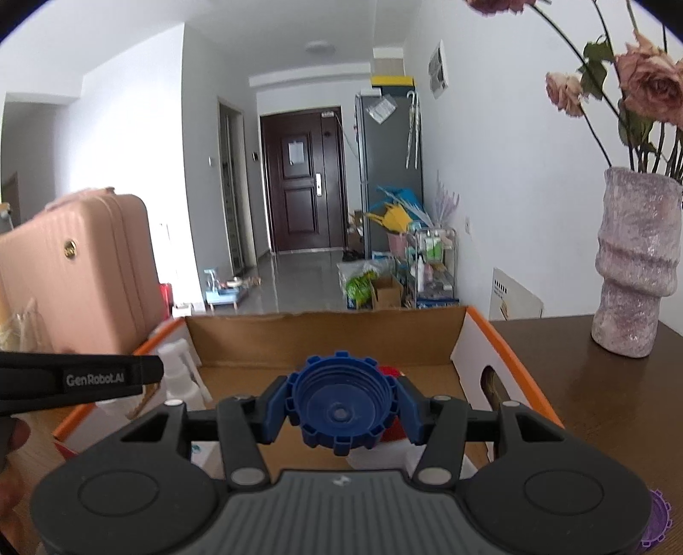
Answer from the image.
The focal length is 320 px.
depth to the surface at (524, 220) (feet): 3
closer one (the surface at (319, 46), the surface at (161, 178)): surface at (161, 178)
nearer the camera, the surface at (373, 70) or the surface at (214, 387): surface at (214, 387)
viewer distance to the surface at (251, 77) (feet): 11
